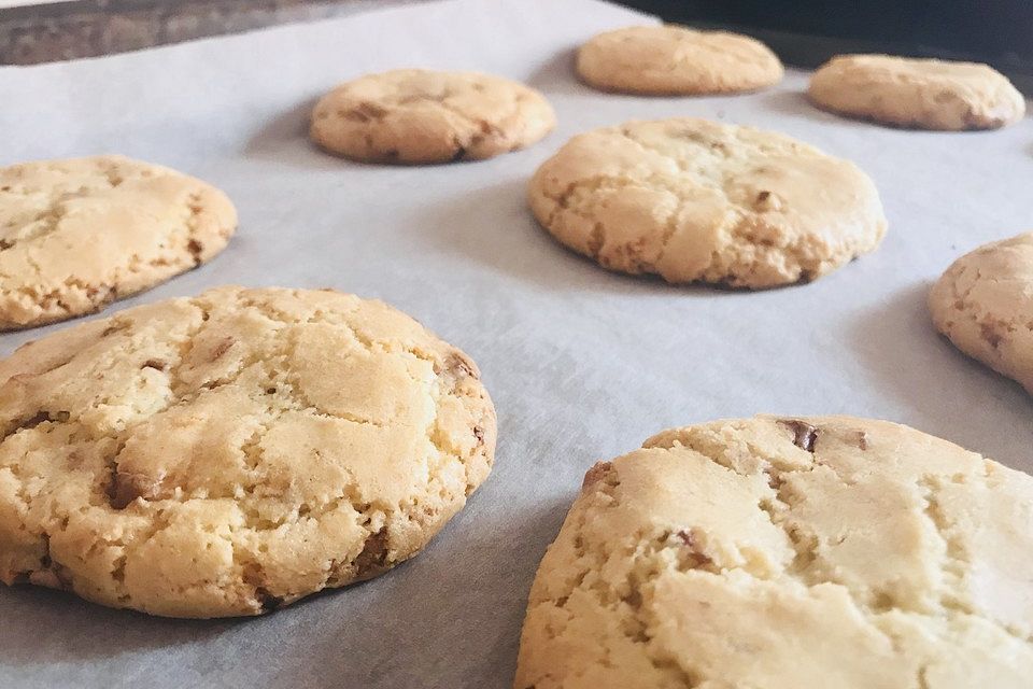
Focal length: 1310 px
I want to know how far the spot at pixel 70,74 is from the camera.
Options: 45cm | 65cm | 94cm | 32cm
32cm
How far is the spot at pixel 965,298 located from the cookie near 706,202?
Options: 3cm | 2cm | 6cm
6cm
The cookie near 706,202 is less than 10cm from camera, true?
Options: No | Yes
No
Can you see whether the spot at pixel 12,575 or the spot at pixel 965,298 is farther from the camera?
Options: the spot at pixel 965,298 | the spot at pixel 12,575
the spot at pixel 965,298
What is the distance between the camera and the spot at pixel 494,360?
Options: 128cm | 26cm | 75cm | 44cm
26cm
